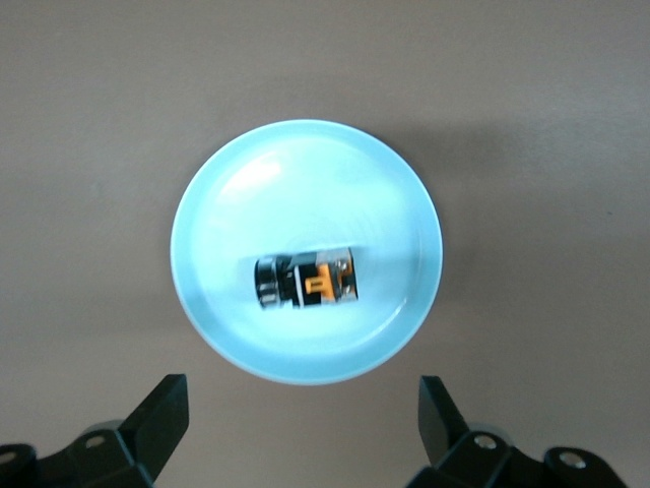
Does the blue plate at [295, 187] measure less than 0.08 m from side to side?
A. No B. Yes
A. No

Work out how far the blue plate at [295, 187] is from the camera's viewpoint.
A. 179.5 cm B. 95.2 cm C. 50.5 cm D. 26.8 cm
D. 26.8 cm

